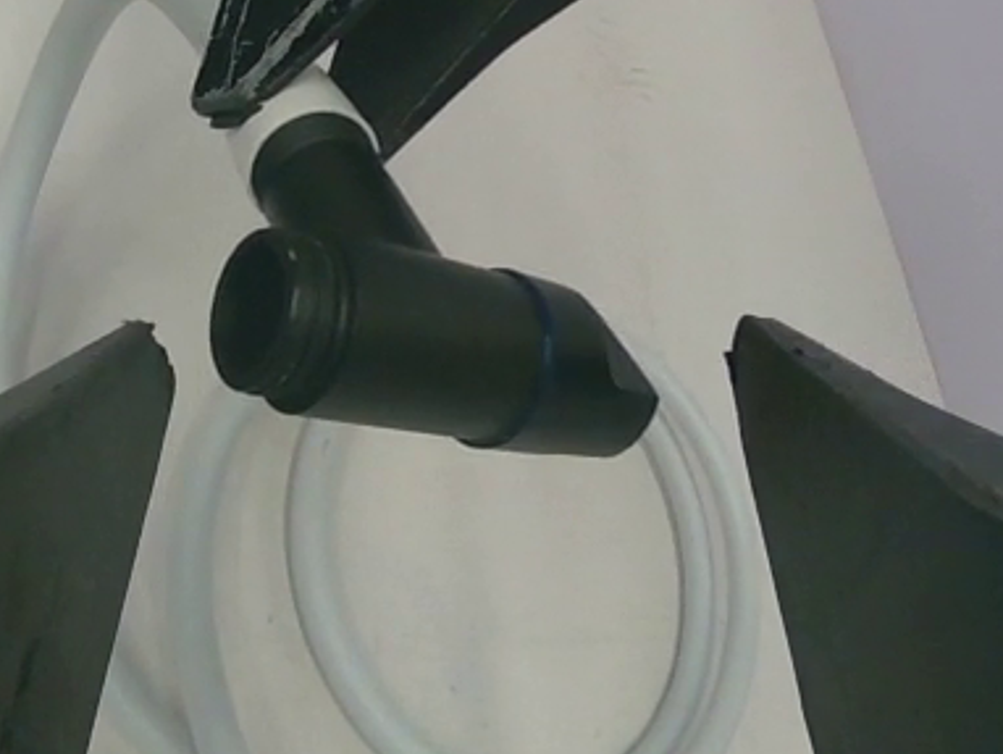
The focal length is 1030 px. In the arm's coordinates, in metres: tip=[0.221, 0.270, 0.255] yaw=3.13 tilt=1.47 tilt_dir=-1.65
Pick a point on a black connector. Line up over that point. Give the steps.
Black connector: at (342, 321)
Going straight down, the gripper lands at: (450, 349)
Gap right in the image ≈ -0.027 m
Gap up in the image ≈ -0.011 m, ignoring height (the point only appears above the landing spot because of the viewpoint)
Image right, in the arm's axes = (cos(yaw), sin(yaw)) = (cos(3.13), sin(3.13)) = (-1.000, 0.012)
Image up, in the arm's axes = (-sin(yaw), cos(yaw)) = (-0.012, -1.000)
Move = gap right × image right + gap up × image up = -0.027 × (-1.000, 0.012) + (-0.011) × (-0.012, -1.000) = (0.027, 0.011) m
Goal = tip + move = (0.221, 0.270) + (0.027, 0.011) = (0.248, 0.281) m
Length of the move = √(0.027² + 0.011²) = 0.029 m
Lined up before moving (within 0.02 m)? 0.029 ≥ 0.02, so no
